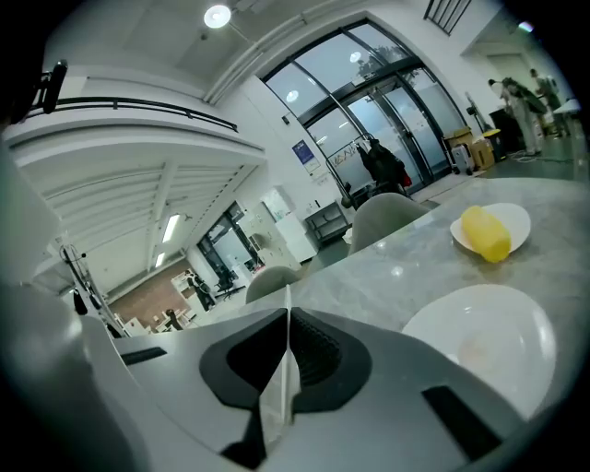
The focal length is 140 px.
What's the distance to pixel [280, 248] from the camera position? 3.14 metres or so.
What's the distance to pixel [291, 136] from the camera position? 2.57 metres or so.
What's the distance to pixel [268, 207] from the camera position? 2.96 metres or so.
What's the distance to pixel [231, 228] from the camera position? 4.29 metres or so.
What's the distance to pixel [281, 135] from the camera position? 2.62 metres or so.
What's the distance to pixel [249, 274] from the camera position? 4.23 metres or so.
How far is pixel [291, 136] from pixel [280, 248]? Best guess: 2.47 metres.
